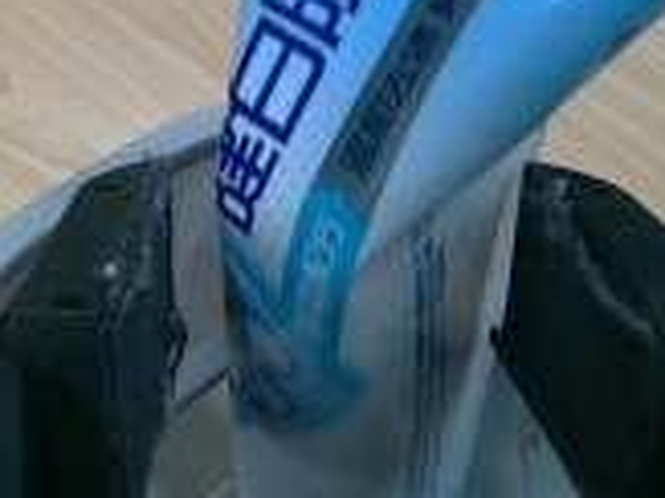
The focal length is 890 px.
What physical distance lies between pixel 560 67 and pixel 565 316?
0.03 meters

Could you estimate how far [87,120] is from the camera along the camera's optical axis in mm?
280

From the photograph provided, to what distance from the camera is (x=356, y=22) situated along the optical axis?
0.08m

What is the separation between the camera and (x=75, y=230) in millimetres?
88

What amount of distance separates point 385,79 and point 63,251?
0.113ft

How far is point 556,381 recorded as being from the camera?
3.67 inches

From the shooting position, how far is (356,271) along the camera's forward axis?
75 millimetres

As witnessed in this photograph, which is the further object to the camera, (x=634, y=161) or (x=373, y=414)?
(x=634, y=161)

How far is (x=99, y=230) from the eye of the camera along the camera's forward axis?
0.09 m

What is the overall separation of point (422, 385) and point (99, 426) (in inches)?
1.31

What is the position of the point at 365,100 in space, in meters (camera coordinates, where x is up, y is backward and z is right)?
(0.013, -0.079, 0.003)

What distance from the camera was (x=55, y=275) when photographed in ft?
0.26

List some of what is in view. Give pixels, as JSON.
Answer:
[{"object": "grey container", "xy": [22, 255]}]

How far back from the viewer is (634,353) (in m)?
0.08

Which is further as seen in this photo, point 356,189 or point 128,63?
point 128,63

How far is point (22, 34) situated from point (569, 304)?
0.26 meters

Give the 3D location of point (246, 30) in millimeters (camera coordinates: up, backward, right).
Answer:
(21, -83, -8)

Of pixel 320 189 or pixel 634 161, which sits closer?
pixel 320 189
